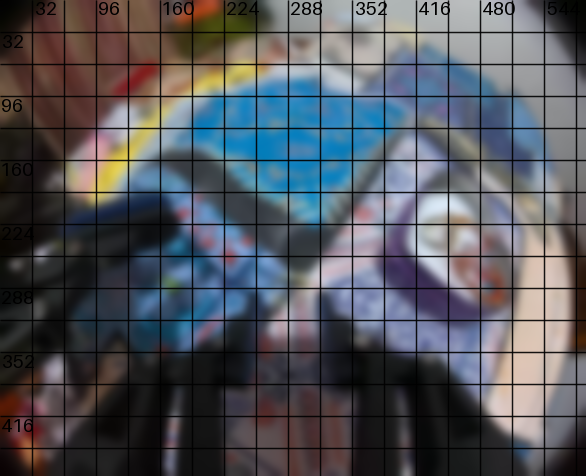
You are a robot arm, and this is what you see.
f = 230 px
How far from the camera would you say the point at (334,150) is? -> 0.18 metres.
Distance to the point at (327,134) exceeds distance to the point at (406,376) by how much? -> 0.13 metres.
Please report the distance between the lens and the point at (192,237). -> 0.13 metres.
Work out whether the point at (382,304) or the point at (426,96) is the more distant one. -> The point at (426,96).
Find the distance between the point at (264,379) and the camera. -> 0.11 metres.
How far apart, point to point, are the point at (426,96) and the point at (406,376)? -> 0.47 metres.
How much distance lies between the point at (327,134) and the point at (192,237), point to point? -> 0.15 metres.
